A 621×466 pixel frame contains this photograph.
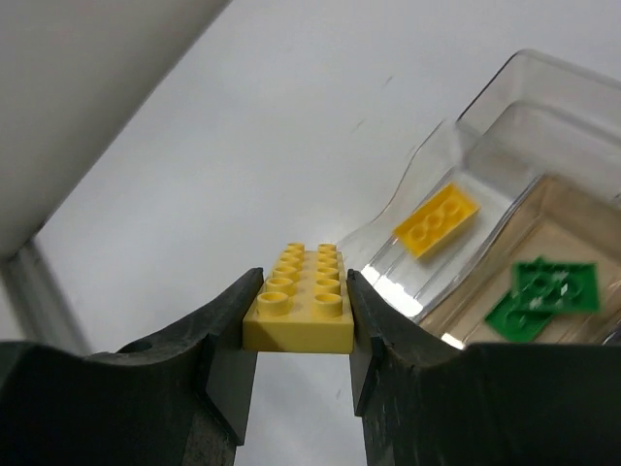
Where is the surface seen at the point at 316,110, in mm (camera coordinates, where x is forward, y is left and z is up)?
(409, 2, 129)

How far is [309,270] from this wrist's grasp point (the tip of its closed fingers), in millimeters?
4

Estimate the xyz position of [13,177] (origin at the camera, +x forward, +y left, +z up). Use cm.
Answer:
(52.8, 42.9, 7.4)

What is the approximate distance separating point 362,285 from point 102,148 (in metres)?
0.552

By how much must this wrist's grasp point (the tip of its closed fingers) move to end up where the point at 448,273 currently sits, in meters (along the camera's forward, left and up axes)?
(0.154, -0.109, -0.015)

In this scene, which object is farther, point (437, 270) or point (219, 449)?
point (437, 270)

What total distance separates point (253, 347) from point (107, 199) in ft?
1.564

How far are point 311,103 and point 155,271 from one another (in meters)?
0.255

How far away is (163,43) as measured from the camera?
562mm

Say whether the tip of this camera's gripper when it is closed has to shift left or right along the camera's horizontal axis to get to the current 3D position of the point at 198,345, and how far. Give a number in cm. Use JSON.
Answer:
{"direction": "left", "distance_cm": 1.8}

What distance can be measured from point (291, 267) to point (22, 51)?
0.531 m

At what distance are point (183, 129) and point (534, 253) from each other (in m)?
0.414

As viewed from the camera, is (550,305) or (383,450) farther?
(550,305)

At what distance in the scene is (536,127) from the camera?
12.36 inches

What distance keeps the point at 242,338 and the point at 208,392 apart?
0.099 feet

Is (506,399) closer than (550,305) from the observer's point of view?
Yes

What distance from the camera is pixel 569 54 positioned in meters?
0.324

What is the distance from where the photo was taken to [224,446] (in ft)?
0.296

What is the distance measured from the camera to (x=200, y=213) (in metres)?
0.426

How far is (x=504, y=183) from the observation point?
29.0cm

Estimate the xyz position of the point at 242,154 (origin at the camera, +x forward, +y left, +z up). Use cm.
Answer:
(43.0, 8.7, 8.5)

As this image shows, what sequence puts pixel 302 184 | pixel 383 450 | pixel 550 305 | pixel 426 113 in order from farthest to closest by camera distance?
pixel 302 184
pixel 426 113
pixel 550 305
pixel 383 450

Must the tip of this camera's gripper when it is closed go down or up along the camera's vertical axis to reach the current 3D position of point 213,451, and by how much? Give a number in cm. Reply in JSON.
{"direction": "down", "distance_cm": 2.9}

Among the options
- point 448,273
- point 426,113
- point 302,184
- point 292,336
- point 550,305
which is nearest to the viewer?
point 292,336

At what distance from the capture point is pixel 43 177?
552mm

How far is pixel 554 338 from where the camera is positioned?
0.857 feet

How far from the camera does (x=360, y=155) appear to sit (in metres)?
0.371
